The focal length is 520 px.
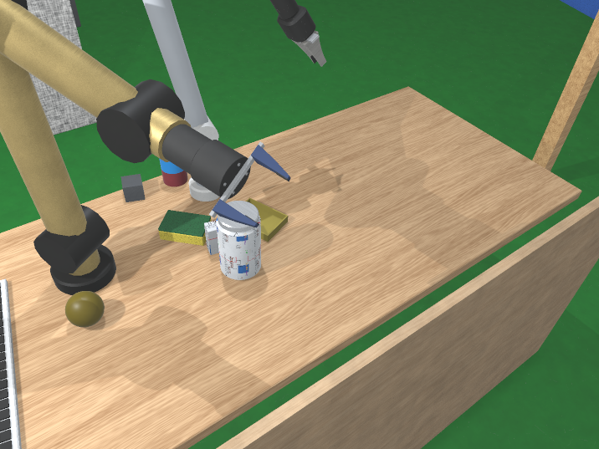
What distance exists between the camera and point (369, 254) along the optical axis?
1.135m

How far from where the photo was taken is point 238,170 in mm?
733

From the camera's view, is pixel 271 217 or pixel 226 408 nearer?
pixel 226 408

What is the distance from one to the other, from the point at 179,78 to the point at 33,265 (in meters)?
0.487

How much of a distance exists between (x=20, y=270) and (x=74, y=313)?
22.5cm

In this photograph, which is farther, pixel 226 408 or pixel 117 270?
pixel 117 270

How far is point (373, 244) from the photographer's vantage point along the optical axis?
1.158 meters

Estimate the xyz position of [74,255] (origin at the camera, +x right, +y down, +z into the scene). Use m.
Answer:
(-0.407, 0.056, 0.941)

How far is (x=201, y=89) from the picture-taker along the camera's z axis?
2837 mm

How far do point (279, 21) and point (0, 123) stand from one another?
57.0 centimetres

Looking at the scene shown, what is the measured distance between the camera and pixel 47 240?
0.930 metres

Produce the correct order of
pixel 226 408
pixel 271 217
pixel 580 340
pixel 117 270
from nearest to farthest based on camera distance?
pixel 226 408 → pixel 117 270 → pixel 271 217 → pixel 580 340

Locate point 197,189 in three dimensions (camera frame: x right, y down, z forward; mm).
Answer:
(-238, -82, 1216)

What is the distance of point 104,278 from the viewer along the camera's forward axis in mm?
1023

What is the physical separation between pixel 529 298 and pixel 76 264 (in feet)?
3.162

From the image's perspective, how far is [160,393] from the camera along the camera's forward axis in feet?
2.870

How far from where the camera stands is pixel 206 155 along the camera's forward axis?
28.35 inches

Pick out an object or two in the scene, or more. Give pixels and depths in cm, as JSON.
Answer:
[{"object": "block", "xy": [132, 188], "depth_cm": 120.2}, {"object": "ball", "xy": [84, 308], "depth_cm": 92.4}, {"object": "jar", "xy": [239, 243], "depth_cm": 98.5}, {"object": "sponge", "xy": [183, 227], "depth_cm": 112.2}]
